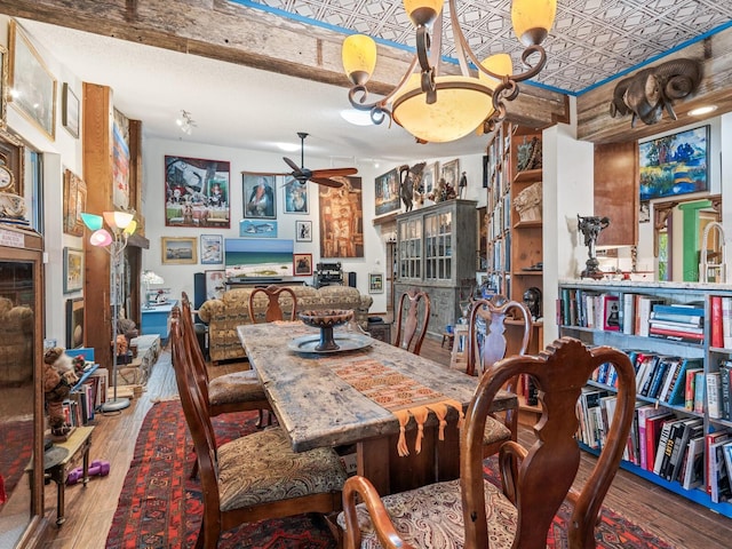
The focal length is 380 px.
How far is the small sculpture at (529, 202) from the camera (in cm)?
293.8
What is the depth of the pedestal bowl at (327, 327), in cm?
198.2
